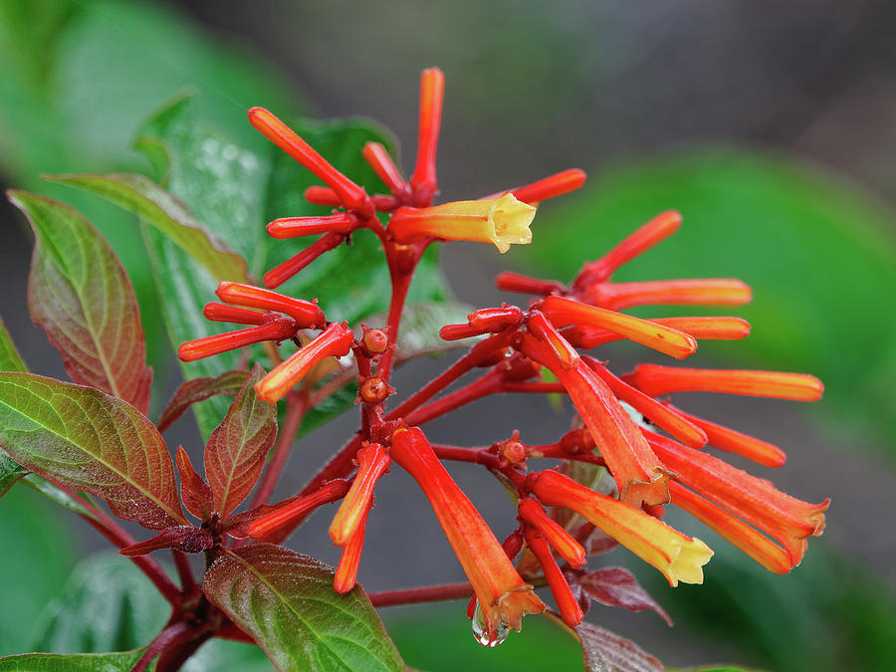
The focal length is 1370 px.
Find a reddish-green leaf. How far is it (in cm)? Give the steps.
Position in the image: (85, 301)
Opposite edges: (35, 195), (142, 410)
Size in the image = √((142 - 35)² + (410 - 195)²) = 240 px
Physical size ≈ 2.3 cm
Depth = focal length · physical size / size in the image = 1370 · 2.3 / 240 = 13.1 cm
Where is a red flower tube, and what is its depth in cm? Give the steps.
Position in the image: (466, 535)
Opposite edges: (400, 429), (520, 620)
Size in the image = √((520 - 400)² + (620 - 429)²) = 226 px
Physical size ≈ 1.8 cm
Depth = focal length · physical size / size in the image = 1370 · 1.8 / 226 = 10.9 cm
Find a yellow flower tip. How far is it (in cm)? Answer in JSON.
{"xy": [511, 222], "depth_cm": 11.8}
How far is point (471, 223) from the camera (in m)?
0.117
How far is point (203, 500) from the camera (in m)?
0.117
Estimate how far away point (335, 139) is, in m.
0.168
